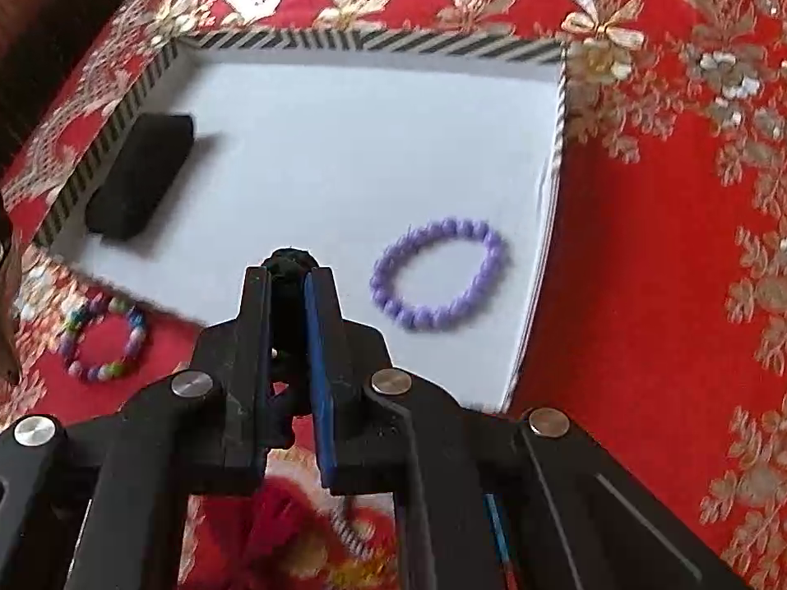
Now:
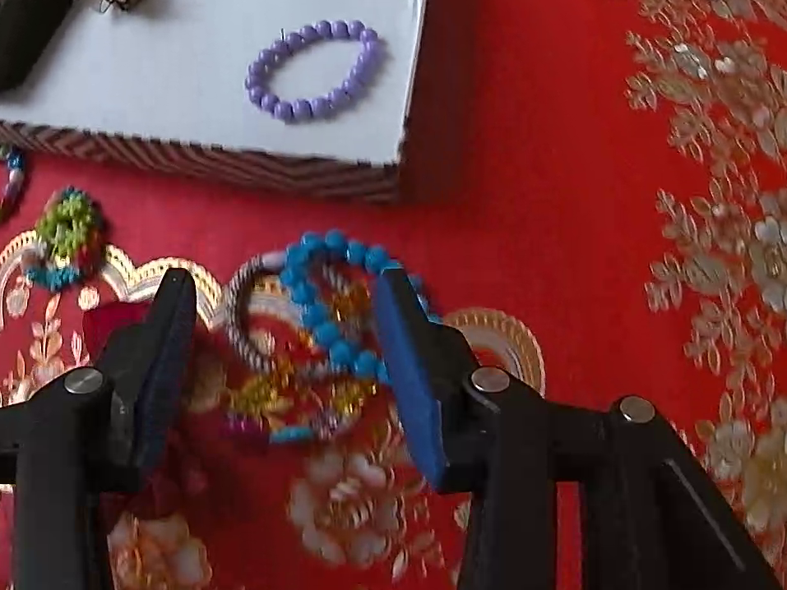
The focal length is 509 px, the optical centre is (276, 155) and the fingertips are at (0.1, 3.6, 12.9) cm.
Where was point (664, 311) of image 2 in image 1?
[711, 523]
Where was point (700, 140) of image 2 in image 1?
[784, 351]
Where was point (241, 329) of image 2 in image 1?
[346, 520]
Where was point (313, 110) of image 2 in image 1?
[434, 322]
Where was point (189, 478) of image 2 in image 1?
out of view
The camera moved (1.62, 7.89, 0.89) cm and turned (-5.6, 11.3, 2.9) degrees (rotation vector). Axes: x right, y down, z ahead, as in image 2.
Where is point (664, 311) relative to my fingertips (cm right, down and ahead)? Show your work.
In image 1: (711, 523)
Lens distortion: too large to triangulate
Estimated depth ≈ 16.1 cm
Right of the camera ≈ 16.4 cm
Down from the camera ≈ 6.6 cm
From the fingertips = (right, down, depth) - fingertips = (16.4, 6.6, 16.1) - (0.1, 3.6, 12.9) = (16.3, 3.0, 3.2) cm
Between the fingers? no
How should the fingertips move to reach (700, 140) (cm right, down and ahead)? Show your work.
In image 1: (784, 351)
Lens distortion: too large to triangulate
Estimated depth ≈ 19.2 cm
Right of the camera ≈ 21.6 cm
Down from the camera ≈ -0.7 cm
From the fingertips = (right, down, depth) - fingertips = (21.6, -0.7, 19.2) - (0.1, 3.6, 12.9) = (21.5, -4.3, 6.3) cm
Between the fingers? no
